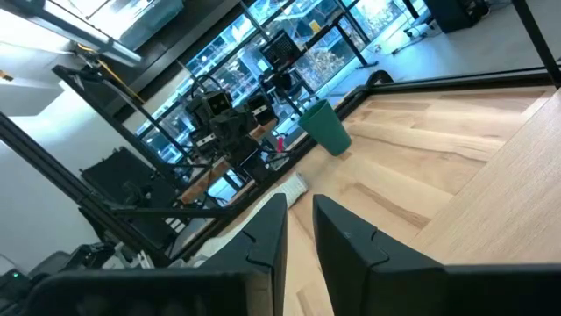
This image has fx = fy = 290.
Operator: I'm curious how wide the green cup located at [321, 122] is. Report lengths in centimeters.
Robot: Around 6.4 centimetres.
